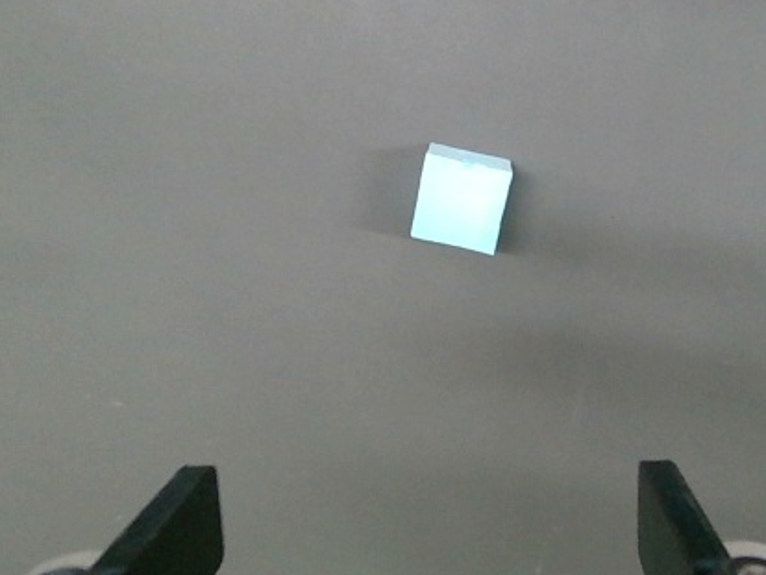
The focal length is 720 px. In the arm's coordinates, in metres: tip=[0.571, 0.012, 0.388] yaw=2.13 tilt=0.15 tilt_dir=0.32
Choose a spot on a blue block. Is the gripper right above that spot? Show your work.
Blue block: at (461, 198)
Where the gripper would land: (478, 221)
Error right in the picture ≈ -0.012 m
Error up in the picture ≈ 0.015 m
Picture right, in the arm's axes = (cos(yaw), sin(yaw)) = (cos(2.13), sin(2.13)) = (-0.531, 0.848)
Picture up, in the arm's axes = (-sin(yaw), cos(yaw)) = (-0.848, -0.531)
Move = error right × picture right + error up × picture up = -0.012 × (-0.531, 0.848) + 0.015 × (-0.848, -0.531) = (-0.006, -0.018) m
Goal = tip + move = (0.571, 0.012) + (-0.006, -0.018) = (0.565, -0.006) m
Distance to move = √((-0.006)² + (-0.018)²) = 0.019 m
Lined up (within 0.02 m)? 0.019 < 0.02, so yes
